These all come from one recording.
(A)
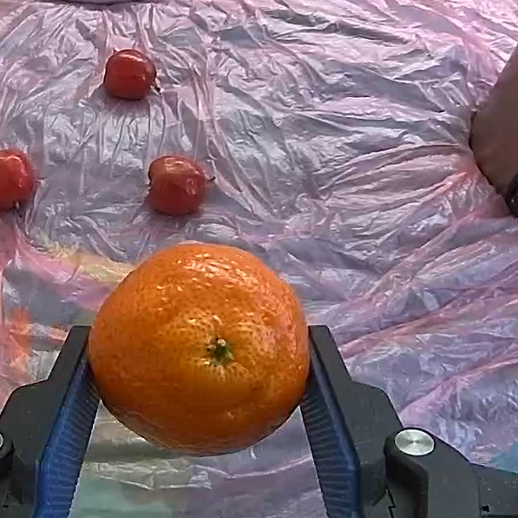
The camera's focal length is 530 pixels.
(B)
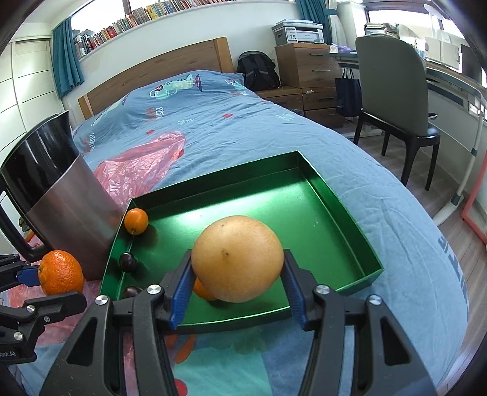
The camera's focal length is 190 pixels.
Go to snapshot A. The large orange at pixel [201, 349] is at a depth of 9 centimetres.
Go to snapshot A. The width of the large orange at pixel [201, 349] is 4 centimetres.
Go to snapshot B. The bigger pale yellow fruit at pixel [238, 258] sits 9 centimetres from the camera.
